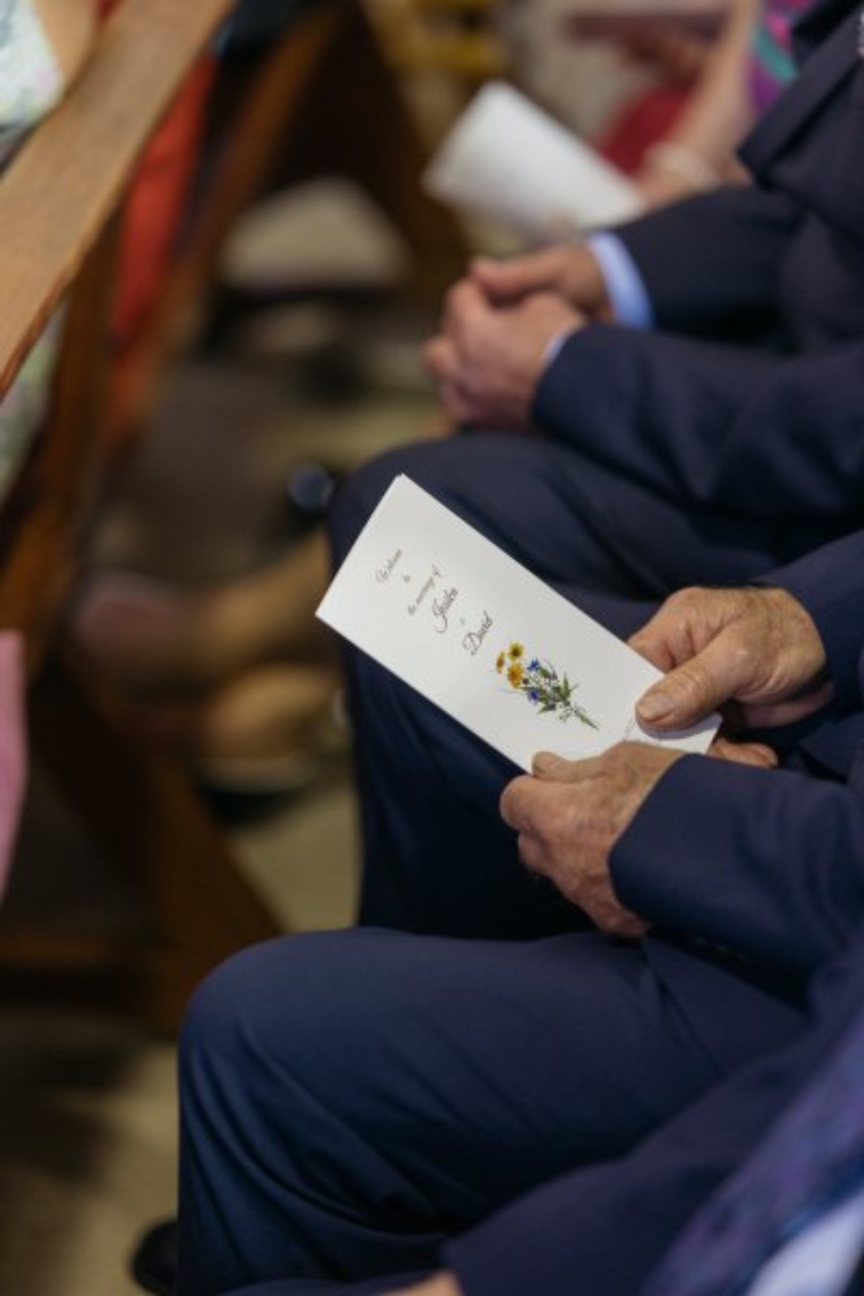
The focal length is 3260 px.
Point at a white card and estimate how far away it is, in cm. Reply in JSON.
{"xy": [487, 638], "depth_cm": 152.6}
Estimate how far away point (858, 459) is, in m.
1.731
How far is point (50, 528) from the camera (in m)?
1.938
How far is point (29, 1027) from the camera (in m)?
1.995
